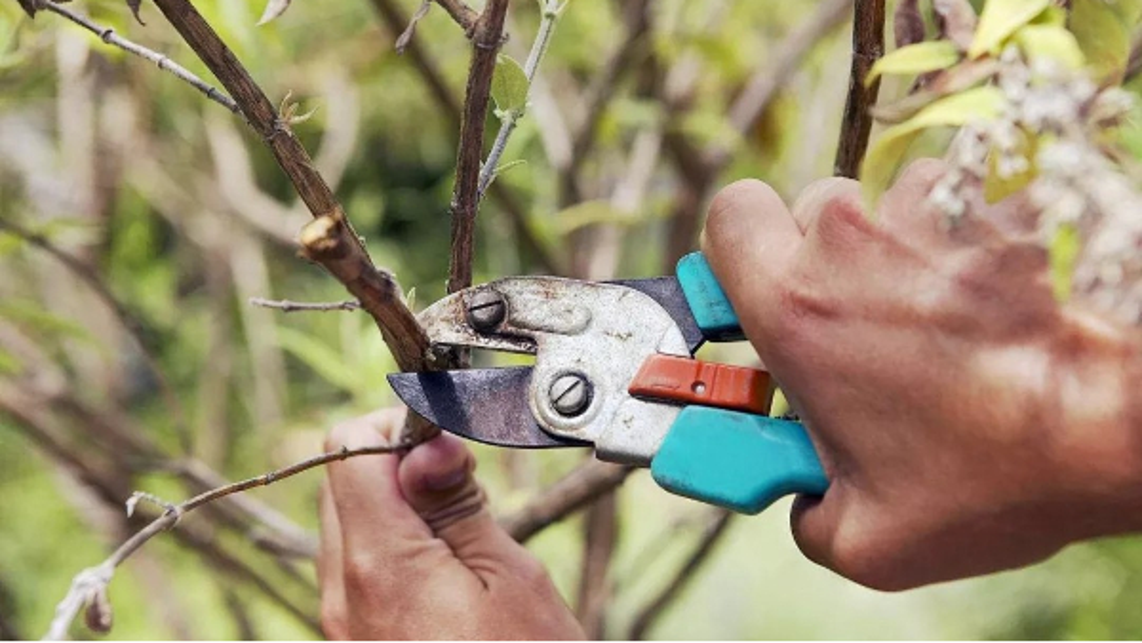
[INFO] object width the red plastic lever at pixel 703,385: 0.5 inches
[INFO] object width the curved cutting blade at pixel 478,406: 0.9 inches
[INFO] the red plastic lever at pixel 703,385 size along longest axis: 1.7 inches
